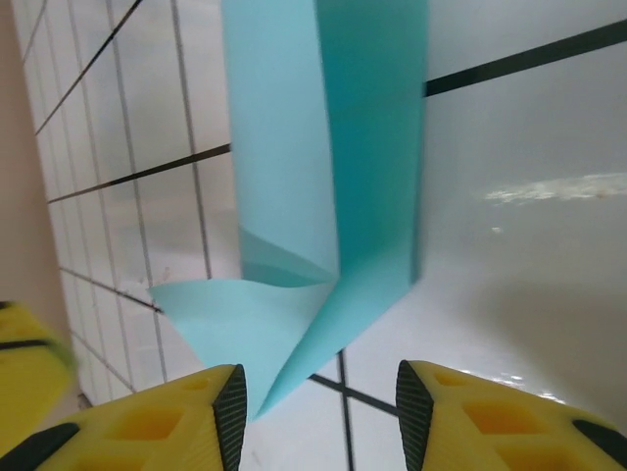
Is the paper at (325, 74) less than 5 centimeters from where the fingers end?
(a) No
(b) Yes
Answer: (a) No
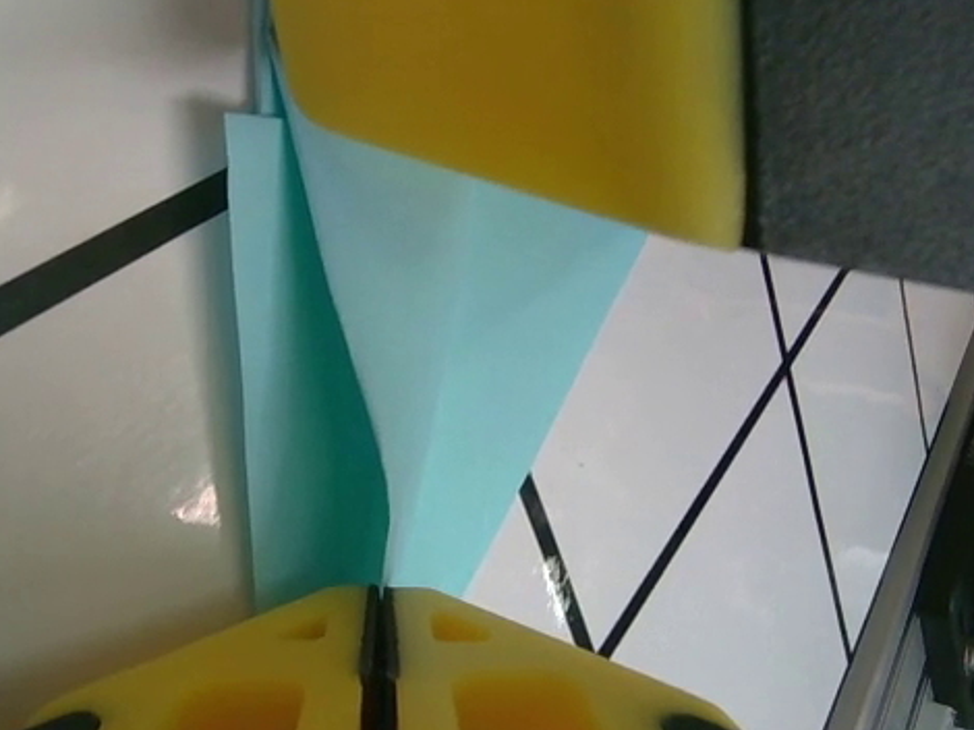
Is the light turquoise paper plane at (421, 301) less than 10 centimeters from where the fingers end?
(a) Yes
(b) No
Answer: (a) Yes
